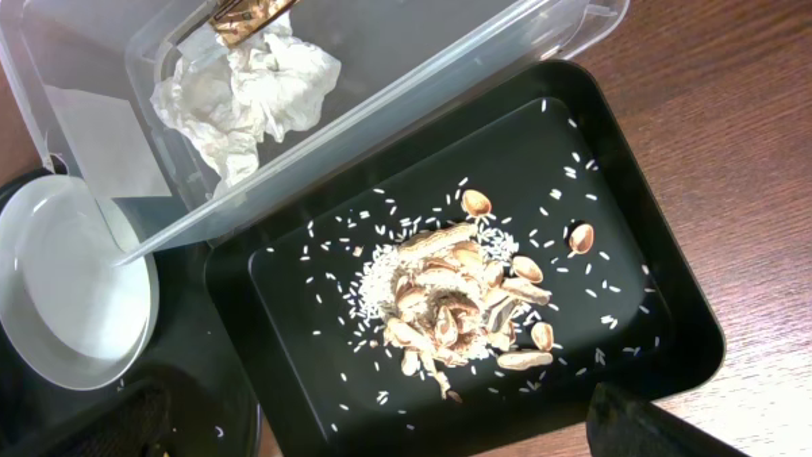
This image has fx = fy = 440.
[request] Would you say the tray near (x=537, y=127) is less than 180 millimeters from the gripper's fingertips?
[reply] No.
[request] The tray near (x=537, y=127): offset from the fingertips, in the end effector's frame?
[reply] 99 millimeters right, then 23 millimeters up, then 205 millimeters forward.
